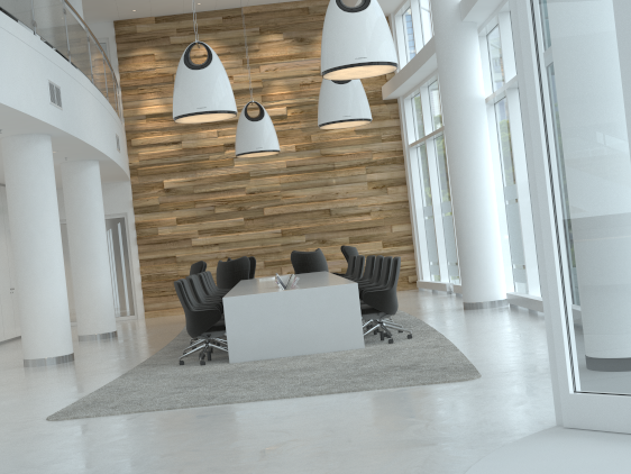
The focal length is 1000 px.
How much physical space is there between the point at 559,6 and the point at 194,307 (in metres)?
7.30

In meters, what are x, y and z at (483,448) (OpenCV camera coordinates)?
(0.91, 1.15, 5.43)

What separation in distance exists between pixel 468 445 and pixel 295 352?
5.54 m

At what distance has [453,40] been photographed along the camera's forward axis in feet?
48.8

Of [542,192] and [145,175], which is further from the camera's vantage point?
[145,175]

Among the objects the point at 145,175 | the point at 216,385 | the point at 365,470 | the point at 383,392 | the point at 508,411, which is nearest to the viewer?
the point at 365,470

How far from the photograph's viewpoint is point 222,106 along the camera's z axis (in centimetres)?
1324

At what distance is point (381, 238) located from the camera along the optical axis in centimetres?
2228

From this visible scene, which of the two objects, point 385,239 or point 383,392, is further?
point 385,239

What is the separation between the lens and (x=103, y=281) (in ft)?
56.3

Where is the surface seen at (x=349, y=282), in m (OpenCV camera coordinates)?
(0.39, 0.52, 11.40)

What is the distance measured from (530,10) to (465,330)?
21.9ft

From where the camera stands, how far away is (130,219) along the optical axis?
73.0 ft

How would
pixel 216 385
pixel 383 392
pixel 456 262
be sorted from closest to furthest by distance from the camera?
pixel 383 392 → pixel 216 385 → pixel 456 262

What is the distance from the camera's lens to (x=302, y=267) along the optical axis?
17959mm

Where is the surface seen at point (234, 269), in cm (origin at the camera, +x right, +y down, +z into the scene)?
(-147, 58, 1796)

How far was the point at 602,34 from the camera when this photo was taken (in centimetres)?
535

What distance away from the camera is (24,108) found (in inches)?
455

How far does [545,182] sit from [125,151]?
1633 cm

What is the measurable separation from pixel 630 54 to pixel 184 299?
8732mm

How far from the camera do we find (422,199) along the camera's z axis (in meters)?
22.0

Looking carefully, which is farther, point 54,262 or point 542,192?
point 54,262

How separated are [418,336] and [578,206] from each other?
631 centimetres
